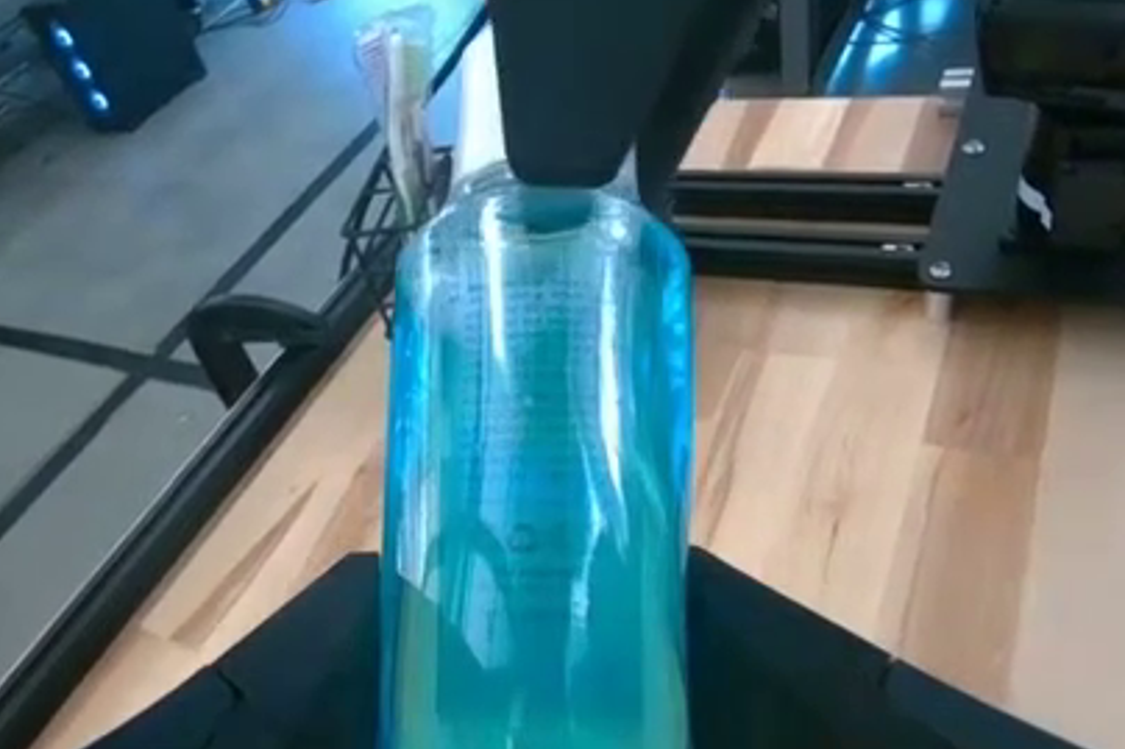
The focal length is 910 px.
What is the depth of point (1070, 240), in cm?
38.9
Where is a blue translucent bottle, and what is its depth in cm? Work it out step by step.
Position in the image: (541, 346)
Edge pixels: (387, 490), (685, 498)
Size in the image = sqrt((685 - 387)^2 + (498 - 490)^2) = 298 px
Physical size ≈ 3.3 cm
Depth = focal length * physical size / size in the image = 910 * 3.3 / 298 = 10.1 cm
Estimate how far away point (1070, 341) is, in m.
0.39
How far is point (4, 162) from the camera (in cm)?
344.6
